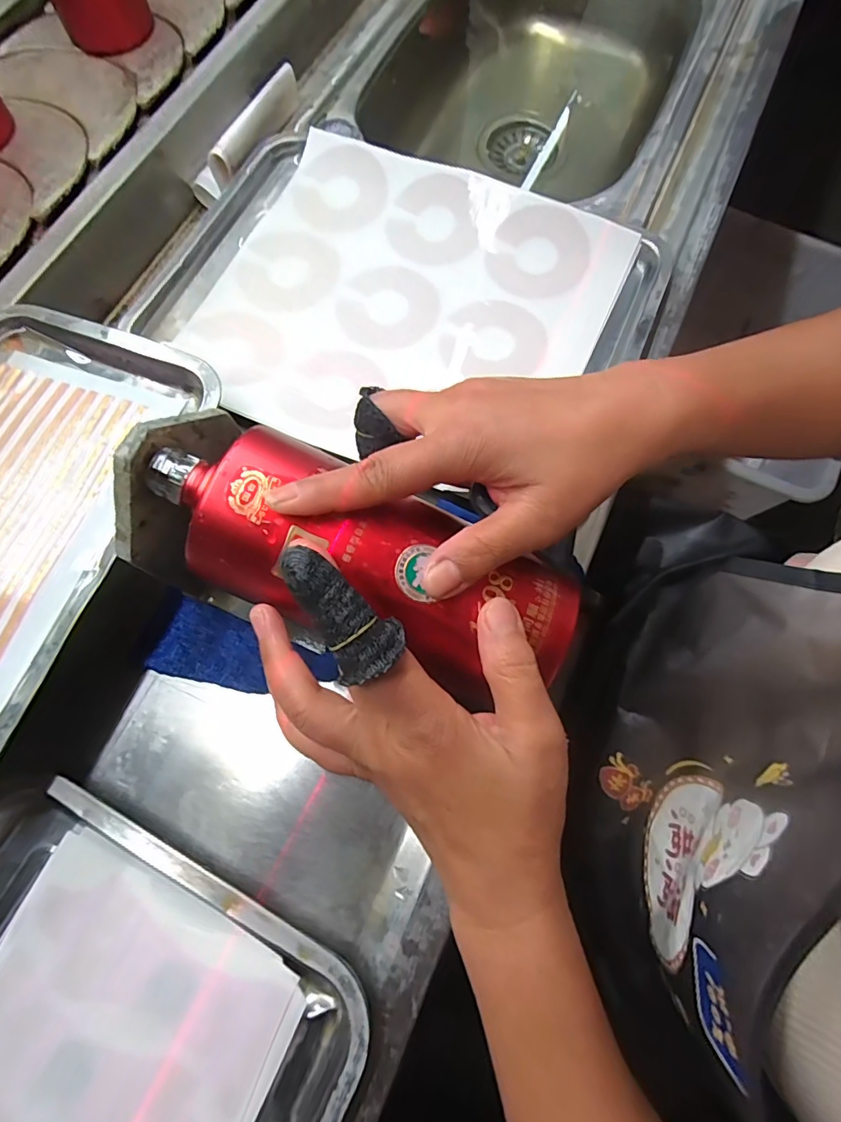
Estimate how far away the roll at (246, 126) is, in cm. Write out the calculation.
Edges: (295, 79), (212, 174)
Real size ≈ 11.5 cm
Apparent size = √((295 − 212)² + (174 − 79)²) = 126 px
Focal length ≈ 500 px
Depth = focal length × real size / apparent size = 500 × 11.5 / 126 = 45.6 cm
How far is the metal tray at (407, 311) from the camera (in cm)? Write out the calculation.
Edges: (238, 222), (615, 363)
Real size ≈ 32.6 cm
Apparent size = √((615 − 238)² + (363 − 222)²) = 403 px
Depth = focal length × real size / apparent size = 500 × 32.6 / 403 = 40.4 cm
